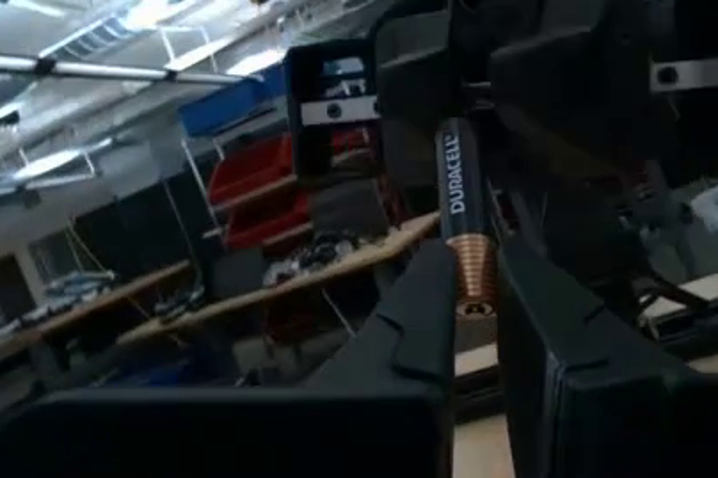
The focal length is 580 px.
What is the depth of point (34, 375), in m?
2.869
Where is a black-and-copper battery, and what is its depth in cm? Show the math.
Position in the image: (466, 226)
Opposite edges: (440, 222), (490, 215)
Span in pixels = sqrt((490 - 440)^2 + (222 - 215)^2) = 50 px
Actual span ≈ 1.0 cm
Distance = focal length * actual span / span in pixels = 580 * 1.0 / 50 = 11.6 cm
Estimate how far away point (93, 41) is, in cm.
397.1
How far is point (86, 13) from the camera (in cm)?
387.2
